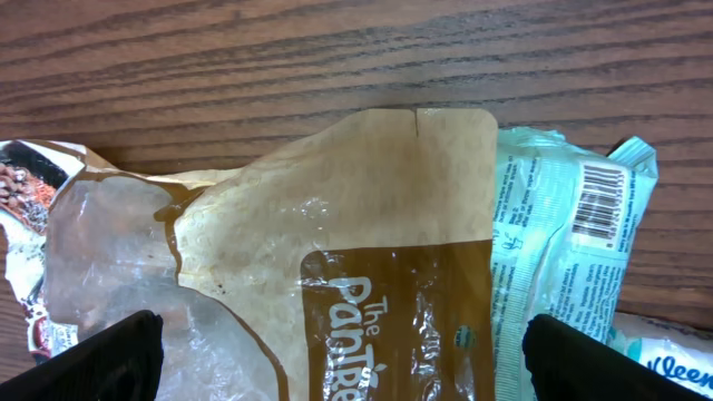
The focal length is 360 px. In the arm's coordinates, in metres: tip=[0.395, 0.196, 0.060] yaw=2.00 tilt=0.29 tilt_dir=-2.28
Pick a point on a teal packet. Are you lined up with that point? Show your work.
Teal packet: pixel (573, 194)
Going straight down, the gripper lands at: (360, 300)
Error right in the picture ≈ 0.069 m
Error up in the picture ≈ 0.033 m
Picture right, in the arm's axes = (cos(yaw), sin(yaw)) = (cos(2.00), sin(2.00)) = (-0.416, 0.909)
Picture up, in the arm's axes = (-sin(yaw), cos(yaw)) = (-0.909, -0.416)
Move = error right × picture right + error up × picture up = 0.069 × (-0.416, 0.909) + 0.033 × (-0.909, -0.416) = (-0.059, 0.049) m
Target = tip + move = (0.395, 0.196) + (-0.059, 0.049) = (0.336, 0.245) m
Distance to move = √((-0.059)² + 0.049²) = 0.077 m
Lined up (within 0.02 m)? 0.077 ≥ 0.02, so no
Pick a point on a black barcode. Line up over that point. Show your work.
Black barcode: pixel (603, 189)
Going straight down, the gripper lands at: (360, 300)
Error right in the picture ≈ 0.078 m
Error up in the picture ≈ 0.034 m
Picture right, in the arm's axes = (cos(yaw), sin(yaw)) = (cos(2.00), sin(2.00)) = (-0.416, 0.909)
Picture up, in the arm's axes = (-sin(yaw), cos(yaw)) = (-0.909, -0.416)
Move = error right × picture right + error up × picture up = 0.078 × (-0.416, 0.909) + 0.034 × (-0.909, -0.416) = (-0.063, 0.057) m
Target = tip + move = (0.395, 0.196) + (-0.063, 0.057) = (0.332, 0.253) m
Distance to move = √((-0.063)² + 0.057²) = 0.085 m
Lined up before moving (within 0.02 m)? 0.085 ≥ 0.02, so no
